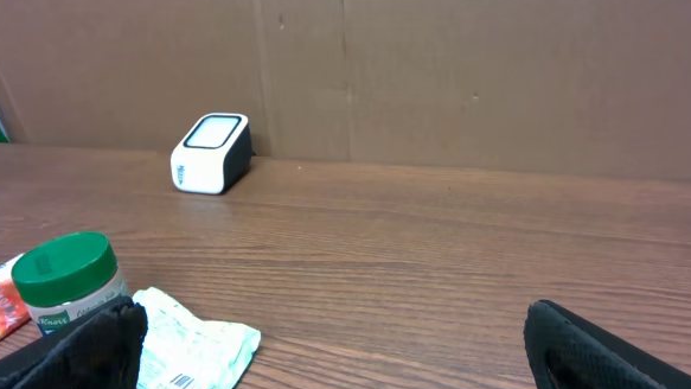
approach-axis distance from the jaw tips to the green lid at (68, 267) ... 15.8 cm.
the green lid at (68, 267) sideways distance from gripper ... 20.7 cm to the left.
